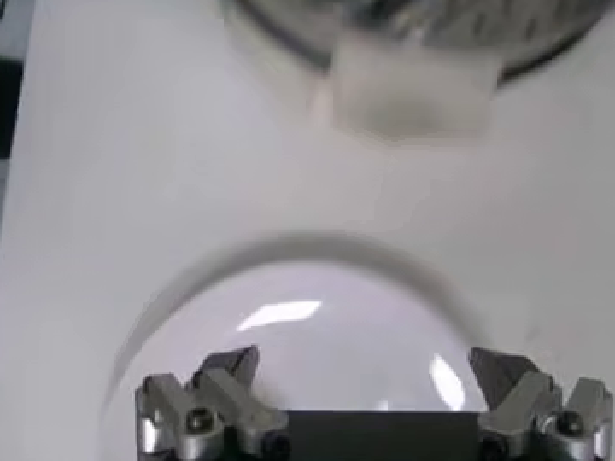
Input: Give the 3D distance separating the surface at [176, 82] and the plate located at [299, 320].
Output: 0.22 m
Input: please estimate depth for the plate located at [299, 320]
Output: 0.45 m
Input: The surface at [258, 262] from the surface at [359, 340], distance?
Output: 0.10 m
Input: Estimate, in the real 3D scene, the distance from the surface at [0, 345] to the surface at [398, 443].
Output: 0.41 m
